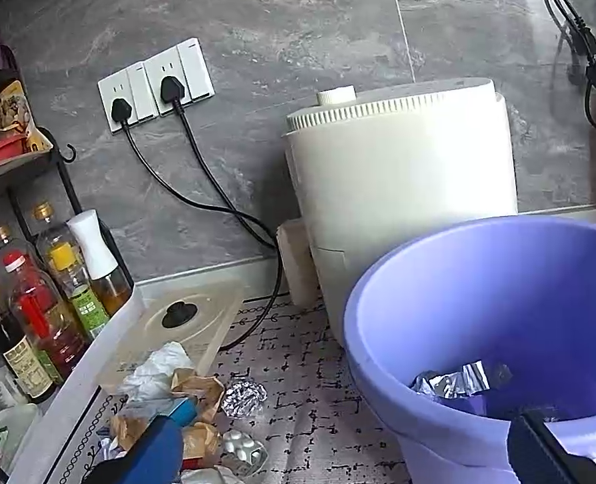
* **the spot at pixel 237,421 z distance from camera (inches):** 15
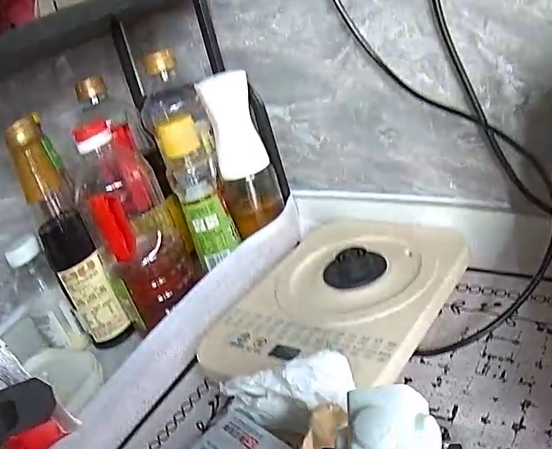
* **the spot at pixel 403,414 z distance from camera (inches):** 4
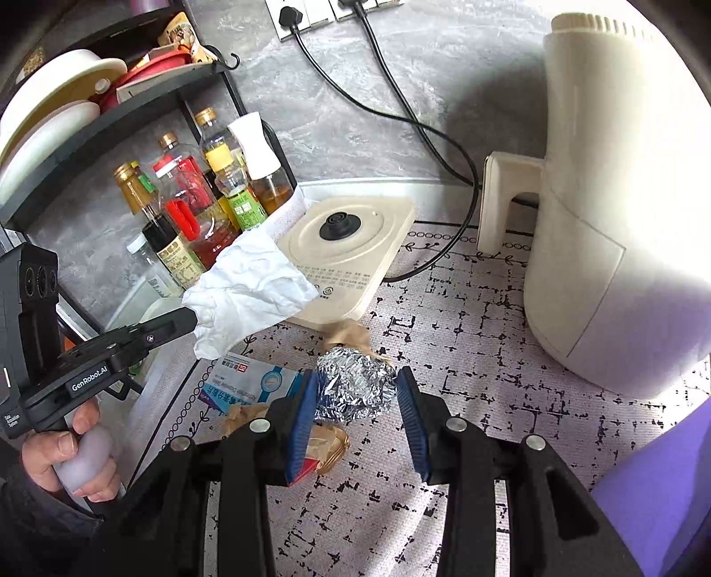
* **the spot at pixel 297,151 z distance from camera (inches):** 15
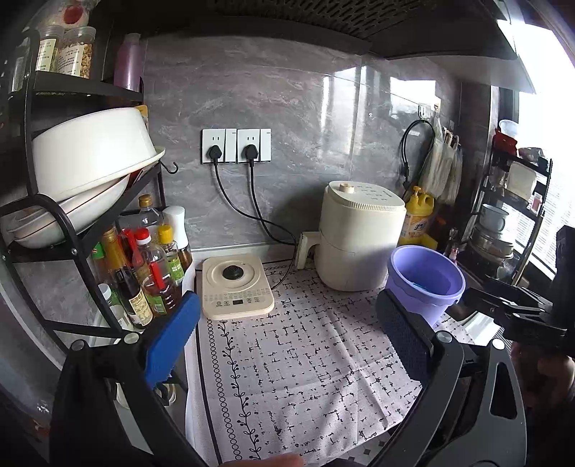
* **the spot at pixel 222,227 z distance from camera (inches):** 24
